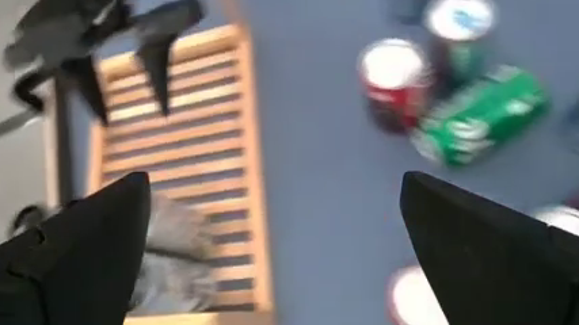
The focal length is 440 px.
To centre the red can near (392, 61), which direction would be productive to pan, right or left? right
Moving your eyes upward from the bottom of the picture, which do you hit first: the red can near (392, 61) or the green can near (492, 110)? the green can
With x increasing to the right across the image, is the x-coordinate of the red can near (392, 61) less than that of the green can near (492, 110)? yes
